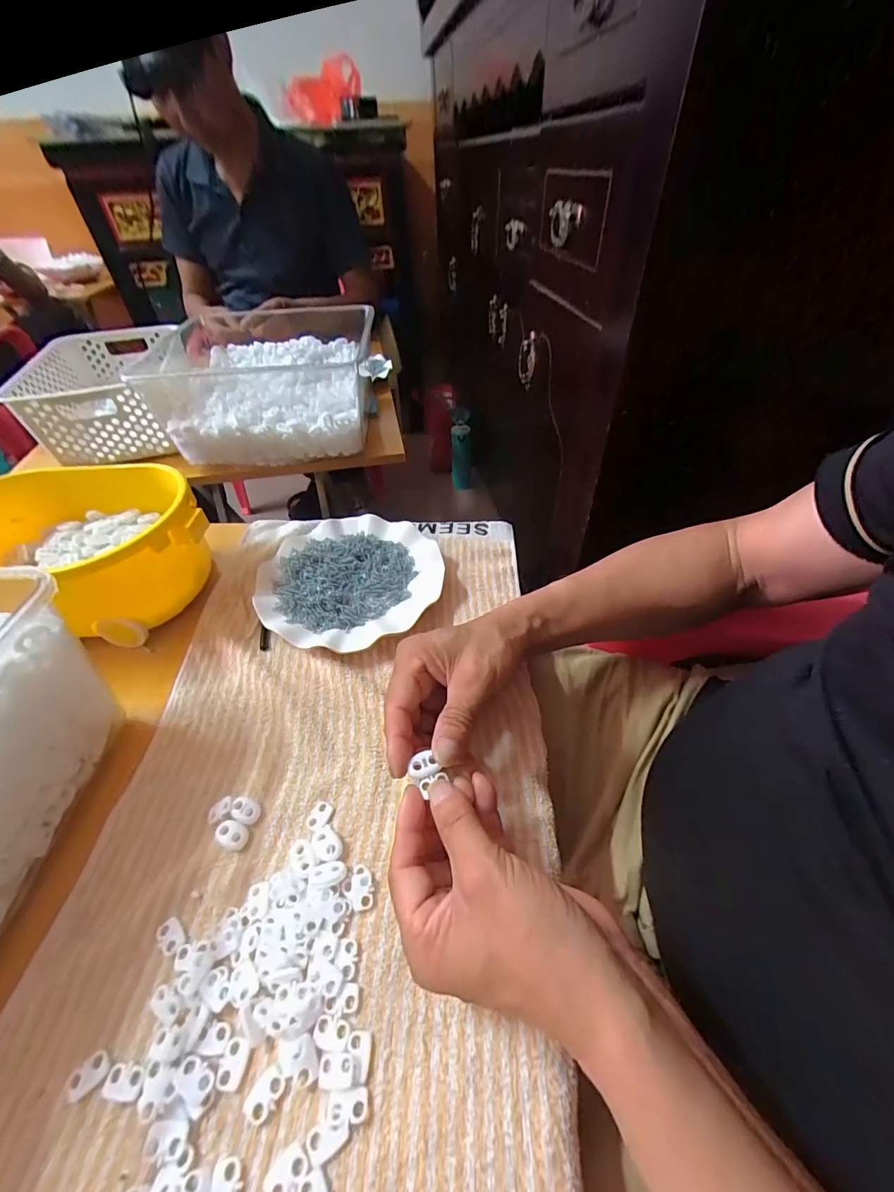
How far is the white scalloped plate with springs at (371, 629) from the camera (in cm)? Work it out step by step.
Edges: (255, 584), (443, 584)
True size ≈ 19.4 cm
Size in pixels = 443 − 255 = 188 px
Focal length ≈ 430 px
Distance from the camera = focal length × true size ÷ size in pixels = 430 × 19.4 ÷ 188 = 44.4 cm
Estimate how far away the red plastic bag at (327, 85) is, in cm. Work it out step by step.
Edges: (288, 113), (359, 72)
True size ≈ 22.0 cm
Size in pixels = √((359 − 288)² + (113 − 72)²) = 82 px
Distance from the camera = focal length × true size ÷ size in pixels = 430 × 22.0 ÷ 82 = 115.4 cm
